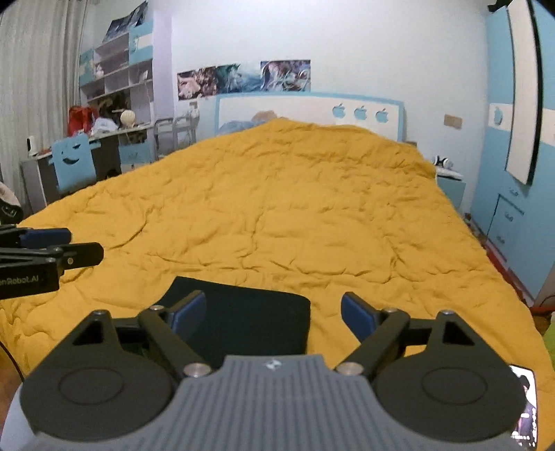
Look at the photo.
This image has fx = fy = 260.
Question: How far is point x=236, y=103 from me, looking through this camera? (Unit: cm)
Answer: 208.0 cm

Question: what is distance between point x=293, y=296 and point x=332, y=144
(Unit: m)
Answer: 1.321 m

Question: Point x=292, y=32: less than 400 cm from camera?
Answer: yes

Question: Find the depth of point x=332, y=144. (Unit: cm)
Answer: 150.3 cm

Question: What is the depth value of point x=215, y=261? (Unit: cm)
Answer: 55.1 cm

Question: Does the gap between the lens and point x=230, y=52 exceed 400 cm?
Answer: no

